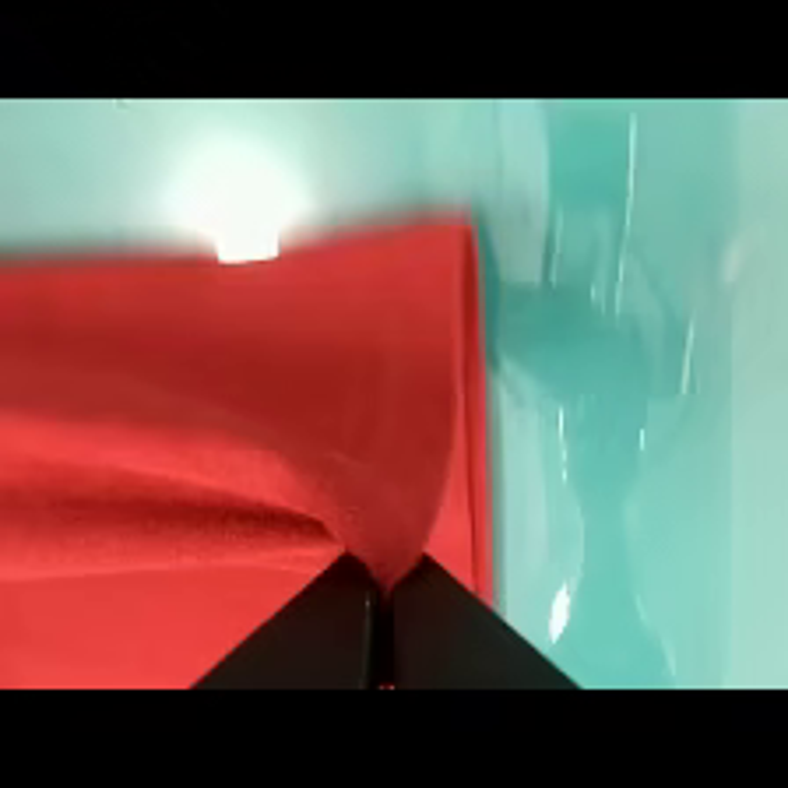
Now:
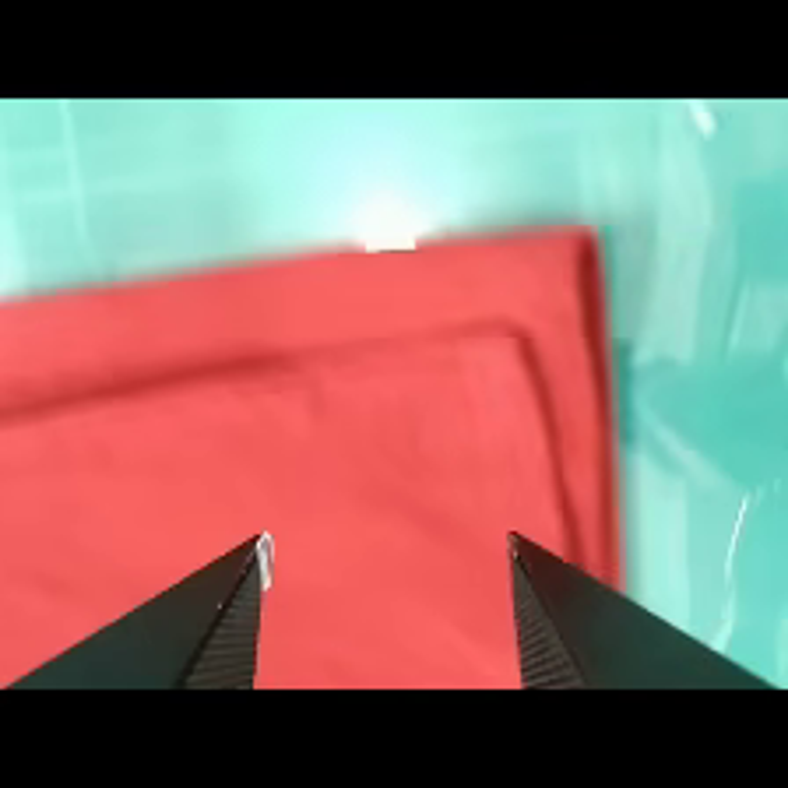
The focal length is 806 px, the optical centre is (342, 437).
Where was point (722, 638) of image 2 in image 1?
[723, 679]
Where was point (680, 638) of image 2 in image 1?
on the gripper
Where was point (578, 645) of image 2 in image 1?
on the gripper
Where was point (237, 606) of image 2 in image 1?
on the gripper
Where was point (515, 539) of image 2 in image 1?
on the gripper
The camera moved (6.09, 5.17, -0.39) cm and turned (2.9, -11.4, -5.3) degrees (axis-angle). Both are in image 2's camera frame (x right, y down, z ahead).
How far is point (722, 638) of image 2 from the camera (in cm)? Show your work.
Same point in image 1: (723, 679)
Lens distortion: small
With the camera's turn undone = (723, 679) rotated by (-2.9, 11.4, 5.3) degrees = (922, 806)
Shift in x = 922 - 722 = 200 px
Pixels from centre = 922 - 342 = 580 px
Depth = (focal length × move right - pixels from centre × move ahead) / shift = (806 × 6.09 - 580 × (-0.39)) / 200 = (4908.54 - (-226.2)) / 200 = 5134.74 / 200 = 25.7 cm
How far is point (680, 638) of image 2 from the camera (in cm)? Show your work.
Same point in image 1: it moves with the camera, so can't triangulate
Depth by eye ≈ 11.7 cm
